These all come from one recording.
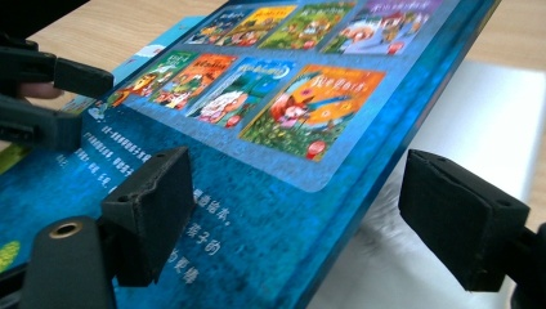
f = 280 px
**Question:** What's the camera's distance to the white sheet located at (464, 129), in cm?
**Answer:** 13.8 cm.

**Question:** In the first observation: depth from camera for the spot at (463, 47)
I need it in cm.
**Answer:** 10.2 cm.

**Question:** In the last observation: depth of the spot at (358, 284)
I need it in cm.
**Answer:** 10.7 cm.

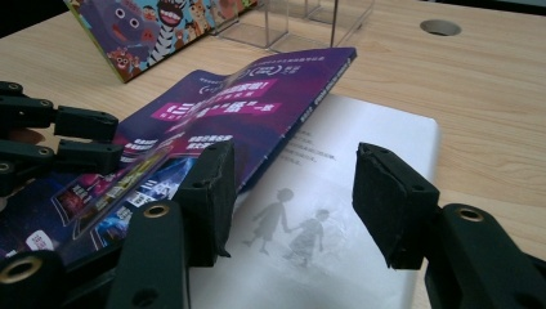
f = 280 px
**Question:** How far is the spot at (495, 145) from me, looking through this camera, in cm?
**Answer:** 22.2 cm.

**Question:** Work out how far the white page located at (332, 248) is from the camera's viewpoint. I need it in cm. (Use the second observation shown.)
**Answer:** 13.3 cm.

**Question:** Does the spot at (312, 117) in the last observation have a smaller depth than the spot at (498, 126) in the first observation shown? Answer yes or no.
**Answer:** No.

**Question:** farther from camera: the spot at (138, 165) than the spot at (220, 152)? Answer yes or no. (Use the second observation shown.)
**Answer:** Yes.

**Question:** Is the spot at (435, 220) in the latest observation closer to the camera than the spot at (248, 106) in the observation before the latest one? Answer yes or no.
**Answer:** Yes.

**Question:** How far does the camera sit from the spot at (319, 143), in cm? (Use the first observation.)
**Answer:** 9.6 cm.

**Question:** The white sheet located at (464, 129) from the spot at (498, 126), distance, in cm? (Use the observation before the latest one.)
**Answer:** 1.6 cm.

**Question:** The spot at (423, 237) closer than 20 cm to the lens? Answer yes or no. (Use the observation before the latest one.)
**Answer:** Yes.

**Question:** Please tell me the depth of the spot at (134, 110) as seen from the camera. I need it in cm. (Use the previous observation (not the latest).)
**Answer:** 18.0 cm.

